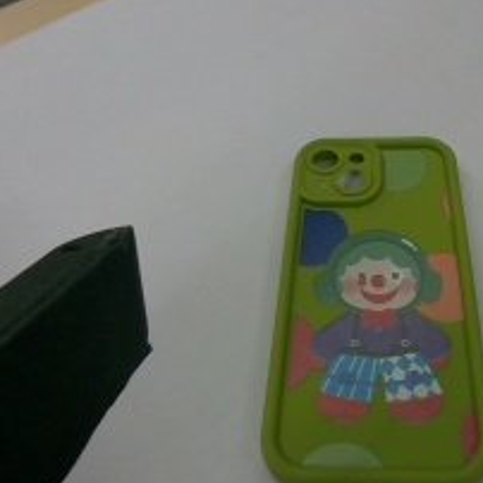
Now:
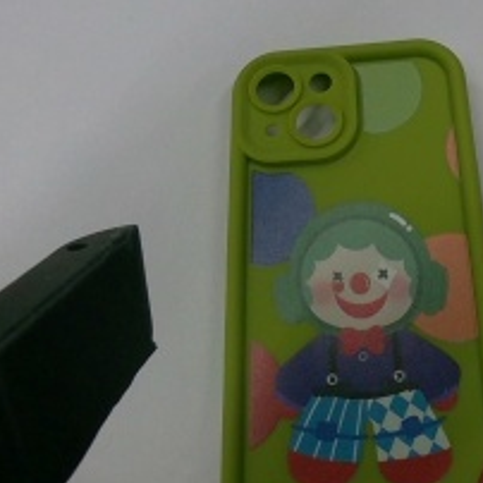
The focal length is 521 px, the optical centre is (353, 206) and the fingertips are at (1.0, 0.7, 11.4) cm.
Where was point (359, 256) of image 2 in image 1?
[378, 264]
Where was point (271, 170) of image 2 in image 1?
[319, 209]
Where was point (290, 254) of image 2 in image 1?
[328, 260]
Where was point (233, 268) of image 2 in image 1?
[285, 267]
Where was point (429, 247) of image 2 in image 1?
[429, 261]
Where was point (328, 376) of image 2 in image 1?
[351, 341]
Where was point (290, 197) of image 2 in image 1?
[331, 225]
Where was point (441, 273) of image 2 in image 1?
[437, 277]
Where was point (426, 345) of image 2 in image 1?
[426, 323]
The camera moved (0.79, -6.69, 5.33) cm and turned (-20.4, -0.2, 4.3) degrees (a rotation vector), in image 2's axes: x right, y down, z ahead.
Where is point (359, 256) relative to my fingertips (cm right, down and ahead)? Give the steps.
Match in image 1: (378, 264)
Lens distortion: small
With the camera's turn undone = (378, 264) rotated by (20.4, 0.2, -4.3) degrees = (378, 74)
Shift in y = 74 − 256 = -182 px
Pixels from centre = 74 − 206 = -132 px
Depth = (focal length × move down − pixels from centre × move ahead) / shift = (521 × (-6.69) − (-132) × 5.33) / (-182) = (-3485.49 − (-703.56)) / (-182) = -2781.93 / (-182) = 15.3 cm
Right of the camera = (x − centre x) × depth / focal length = (359 − 353) × 15.3 / 521 = 0.2 cm
Down from the camera = (y − centre y) × depth / focal length = (256 − 206) × 15.3 / 521 = 1.5 cm
From the fingertips = (right, down, depth) − fingertips = (0.2, 1.5, 15.3) − (1.0, 0.7, 11.4) = (-0.8, 0.8, 3.9) cm
Would the fingertips close on that exact spot? no
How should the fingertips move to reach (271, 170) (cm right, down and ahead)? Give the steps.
Match in image 1: (319, 209)
Lens distortion: small
With the camera's turn undone = (319, 209) rotated by (20.4, 0.2, -4.3) degrees = (312, 19)
Shift in y = 19 − 170 = -151 px
Pixels from centre = 19 − 206 = -187 px
Depth = (focal length × move down − pixels from centre × move ahead) / shift = (521 × (-6.69) − (-187) × 5.33) / (-151) = (-3485.49 − (-996.71)) / (-151) = -2488.78 / (-151) = 16.5 cm
Right of the camera = (x − centre x) × depth / focal length = (271 − 353) × 16.5 / 521 = -2.6 cm
Down from the camera = (y − centre y) × depth / focal length = (170 − 206) × 16.5 / 521 = -1.1 cm
From the fingertips = (right, down, depth) − fingertips = (-2.6, -1.1, 16.5) − (1.0, 0.7, 11.4) = (-3.6, -1.8, 5.1) cm
Would the fingertips close on that exact spot? no
